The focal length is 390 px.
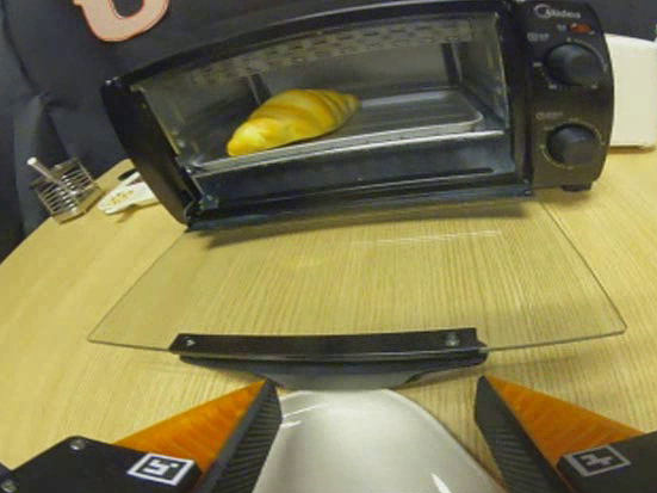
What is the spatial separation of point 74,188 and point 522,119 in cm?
64.7

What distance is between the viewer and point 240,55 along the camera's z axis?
0.797 ft

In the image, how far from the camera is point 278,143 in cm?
31.5

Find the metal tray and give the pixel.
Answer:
[422, 122]

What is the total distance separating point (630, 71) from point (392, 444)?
40.8 centimetres

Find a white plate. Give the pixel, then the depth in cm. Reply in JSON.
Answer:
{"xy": [369, 490], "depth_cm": 13.9}

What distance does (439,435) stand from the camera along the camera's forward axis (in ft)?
0.497

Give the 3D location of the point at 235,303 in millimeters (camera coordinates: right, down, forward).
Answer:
(-69, 48, 278)

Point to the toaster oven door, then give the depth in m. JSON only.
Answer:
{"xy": [363, 275], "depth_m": 0.271}

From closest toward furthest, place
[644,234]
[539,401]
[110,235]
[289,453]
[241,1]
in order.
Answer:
[539,401]
[289,453]
[644,234]
[110,235]
[241,1]

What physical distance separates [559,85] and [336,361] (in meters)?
0.235

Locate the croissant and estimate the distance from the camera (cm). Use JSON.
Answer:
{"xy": [291, 119], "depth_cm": 30.7}

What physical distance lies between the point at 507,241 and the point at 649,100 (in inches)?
10.13

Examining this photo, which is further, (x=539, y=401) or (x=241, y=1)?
(x=241, y=1)

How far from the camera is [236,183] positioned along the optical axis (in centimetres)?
34.2

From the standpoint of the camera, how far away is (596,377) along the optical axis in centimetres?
15.1

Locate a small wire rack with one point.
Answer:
(62, 186)

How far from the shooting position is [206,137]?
1.179 feet

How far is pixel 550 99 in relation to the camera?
0.691 ft

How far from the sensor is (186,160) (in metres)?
0.331

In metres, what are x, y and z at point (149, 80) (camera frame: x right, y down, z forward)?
(-0.143, -0.148, 0.256)

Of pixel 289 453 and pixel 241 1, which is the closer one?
pixel 289 453
